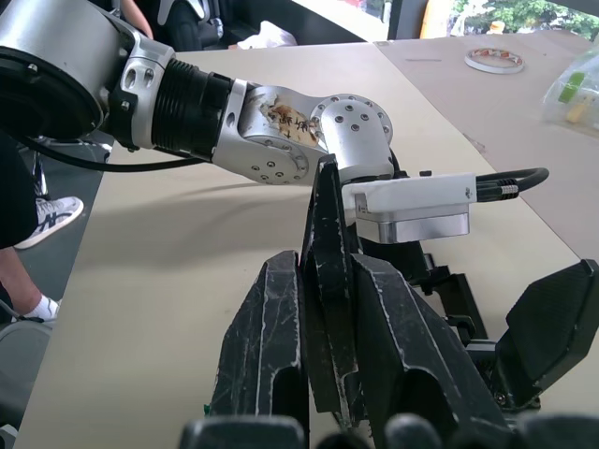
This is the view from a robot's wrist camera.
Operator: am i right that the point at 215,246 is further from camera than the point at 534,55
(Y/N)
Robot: N
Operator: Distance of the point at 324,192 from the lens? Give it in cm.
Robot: 9.1 cm
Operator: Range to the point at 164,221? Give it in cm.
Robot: 28.4 cm
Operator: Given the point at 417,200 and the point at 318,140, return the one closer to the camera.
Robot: the point at 417,200
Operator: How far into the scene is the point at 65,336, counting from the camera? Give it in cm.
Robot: 21.1 cm
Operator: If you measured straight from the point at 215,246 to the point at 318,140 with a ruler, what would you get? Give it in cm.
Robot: 10.6 cm
